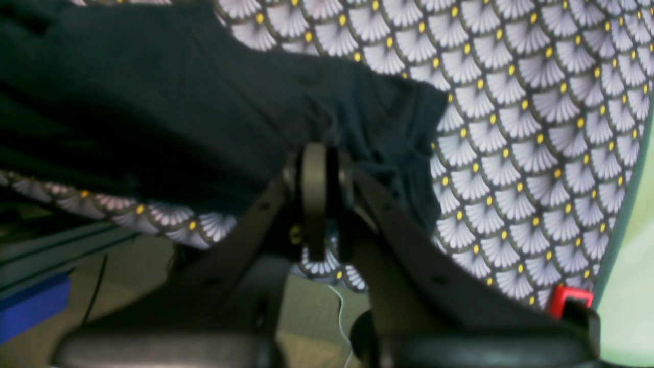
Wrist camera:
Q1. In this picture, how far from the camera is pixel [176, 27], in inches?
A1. 7.6 in

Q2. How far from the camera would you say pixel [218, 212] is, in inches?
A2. 8.0 in

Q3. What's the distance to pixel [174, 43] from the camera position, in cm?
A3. 19.2 cm

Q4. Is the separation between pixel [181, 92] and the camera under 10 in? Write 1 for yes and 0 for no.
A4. 1

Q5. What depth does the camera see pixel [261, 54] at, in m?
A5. 0.198 m

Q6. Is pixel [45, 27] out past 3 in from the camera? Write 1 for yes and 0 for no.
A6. 1

